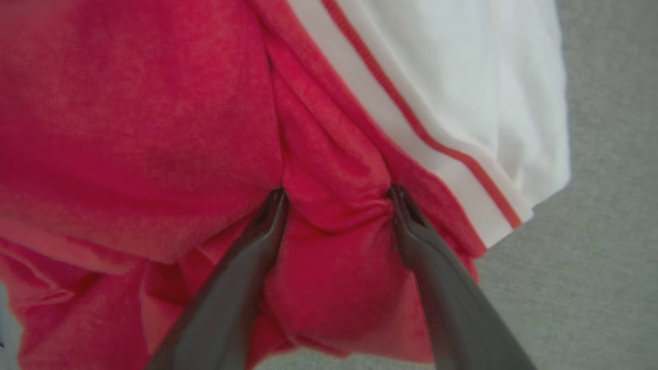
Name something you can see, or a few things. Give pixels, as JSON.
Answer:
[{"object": "red garment", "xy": [129, 129]}]

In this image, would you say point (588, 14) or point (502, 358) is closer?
point (502, 358)

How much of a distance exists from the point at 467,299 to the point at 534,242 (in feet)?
0.172

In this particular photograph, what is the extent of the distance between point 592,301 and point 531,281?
0.029m

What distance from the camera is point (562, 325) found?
0.095 meters

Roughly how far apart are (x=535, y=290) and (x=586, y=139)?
59 millimetres

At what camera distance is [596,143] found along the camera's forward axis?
0.085 meters

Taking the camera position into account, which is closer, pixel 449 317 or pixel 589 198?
pixel 449 317

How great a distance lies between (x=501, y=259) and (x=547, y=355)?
50mm

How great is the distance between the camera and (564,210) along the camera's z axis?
0.290ft

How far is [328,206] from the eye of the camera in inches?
3.61

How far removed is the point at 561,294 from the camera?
93 mm

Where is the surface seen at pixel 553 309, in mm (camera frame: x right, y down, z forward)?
(90, 53, 94)

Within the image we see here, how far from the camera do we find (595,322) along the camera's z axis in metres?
0.094

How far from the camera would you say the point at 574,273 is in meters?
0.091

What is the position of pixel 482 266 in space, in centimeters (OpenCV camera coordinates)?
(5.9, 3.4, 9.3)

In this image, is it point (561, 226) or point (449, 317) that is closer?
point (449, 317)

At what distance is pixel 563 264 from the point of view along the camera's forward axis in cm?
9.1
